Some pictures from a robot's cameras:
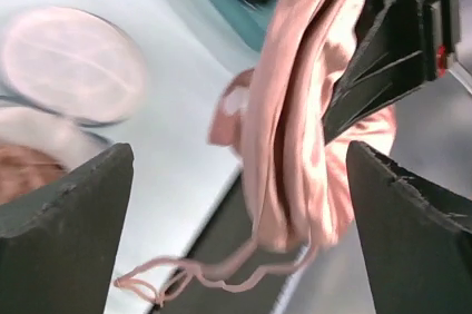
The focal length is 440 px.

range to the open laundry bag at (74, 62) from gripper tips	39.4 centimetres
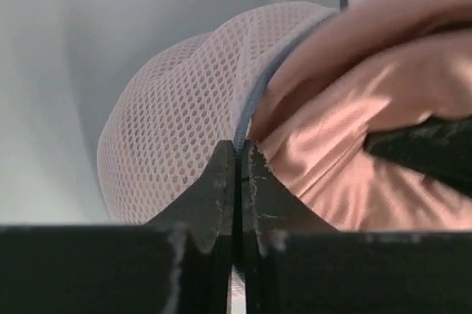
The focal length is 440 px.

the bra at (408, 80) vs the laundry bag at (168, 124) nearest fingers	the laundry bag
